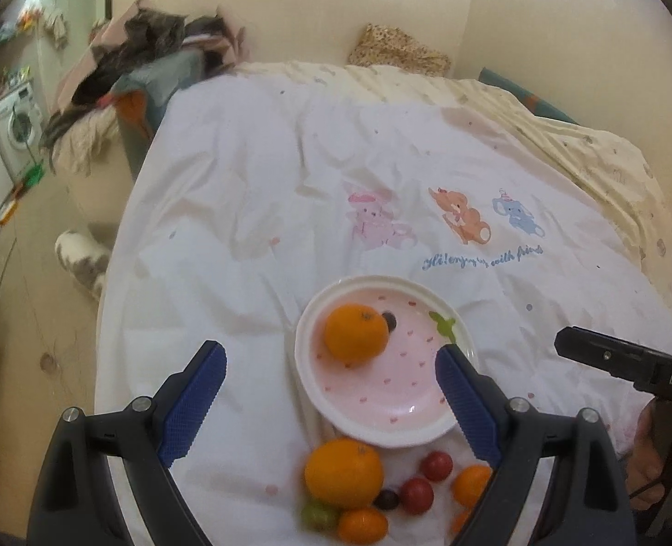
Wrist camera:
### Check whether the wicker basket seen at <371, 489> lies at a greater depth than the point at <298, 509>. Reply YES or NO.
No wicker basket in view, so I can't say.

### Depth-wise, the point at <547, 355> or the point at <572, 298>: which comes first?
Closer: the point at <547, 355>

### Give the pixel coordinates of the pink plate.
<387, 392>

